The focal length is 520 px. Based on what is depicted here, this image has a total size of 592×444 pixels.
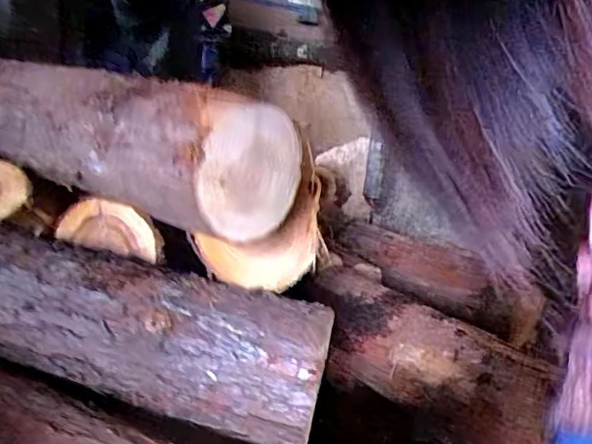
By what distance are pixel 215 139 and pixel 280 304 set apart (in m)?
0.22

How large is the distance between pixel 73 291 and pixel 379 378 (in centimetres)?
48.3

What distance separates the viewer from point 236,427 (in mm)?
531

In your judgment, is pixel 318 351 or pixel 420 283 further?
pixel 420 283

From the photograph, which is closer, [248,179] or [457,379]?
[248,179]

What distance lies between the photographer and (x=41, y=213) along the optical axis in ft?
2.22

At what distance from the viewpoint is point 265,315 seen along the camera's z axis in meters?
0.55

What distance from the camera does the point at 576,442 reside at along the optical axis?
26.1 cm

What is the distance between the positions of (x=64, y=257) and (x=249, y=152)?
0.889 ft

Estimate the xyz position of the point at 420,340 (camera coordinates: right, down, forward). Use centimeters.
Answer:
(18.9, 17.9, 78.6)

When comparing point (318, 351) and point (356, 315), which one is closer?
point (318, 351)

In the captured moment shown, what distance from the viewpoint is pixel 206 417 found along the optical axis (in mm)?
531

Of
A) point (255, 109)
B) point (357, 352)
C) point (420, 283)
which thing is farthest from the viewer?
point (420, 283)

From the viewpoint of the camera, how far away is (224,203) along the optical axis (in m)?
0.44

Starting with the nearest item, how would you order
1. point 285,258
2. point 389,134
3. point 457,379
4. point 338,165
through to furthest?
point 285,258 → point 457,379 → point 389,134 → point 338,165

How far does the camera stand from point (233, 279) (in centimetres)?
58.0

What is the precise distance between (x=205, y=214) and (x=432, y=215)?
3.559 ft

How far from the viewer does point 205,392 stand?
0.53 metres

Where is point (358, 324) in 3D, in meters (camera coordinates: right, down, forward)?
(0.105, 0.170, 0.862)

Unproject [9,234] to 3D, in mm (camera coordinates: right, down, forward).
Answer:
(-347, 15, 637)

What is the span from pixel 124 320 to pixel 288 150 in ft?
0.80

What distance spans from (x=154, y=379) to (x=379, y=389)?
40.7 centimetres

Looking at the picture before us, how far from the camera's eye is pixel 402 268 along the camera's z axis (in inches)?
49.34
